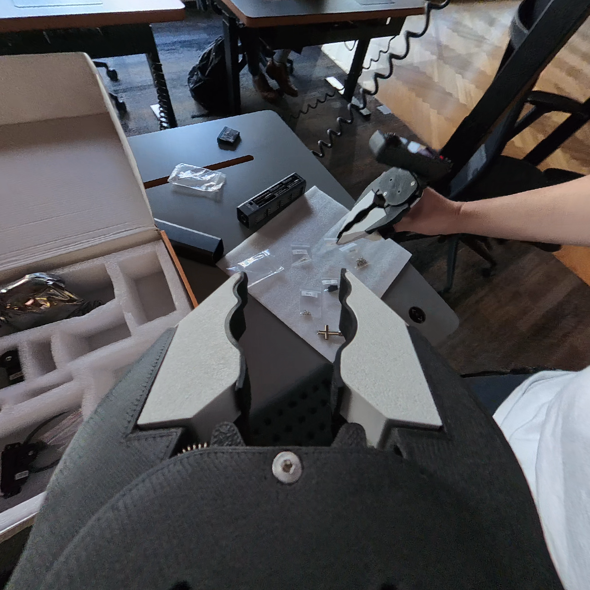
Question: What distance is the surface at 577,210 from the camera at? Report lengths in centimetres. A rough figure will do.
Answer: roughly 30 cm

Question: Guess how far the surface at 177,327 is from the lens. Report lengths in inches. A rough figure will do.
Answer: roughly 4 in

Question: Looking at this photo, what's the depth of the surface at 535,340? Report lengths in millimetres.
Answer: roughly 1347 mm

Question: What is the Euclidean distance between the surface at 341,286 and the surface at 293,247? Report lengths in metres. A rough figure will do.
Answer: roughly 0.39 m

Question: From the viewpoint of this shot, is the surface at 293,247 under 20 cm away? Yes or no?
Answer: no

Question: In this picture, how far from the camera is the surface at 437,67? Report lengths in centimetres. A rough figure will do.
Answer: roughly 265 cm

